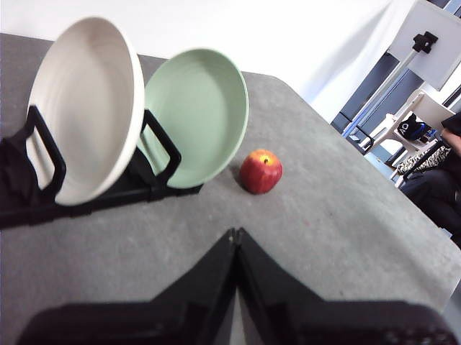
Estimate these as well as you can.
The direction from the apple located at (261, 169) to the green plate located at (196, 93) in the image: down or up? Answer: up
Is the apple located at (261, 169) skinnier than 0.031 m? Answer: no
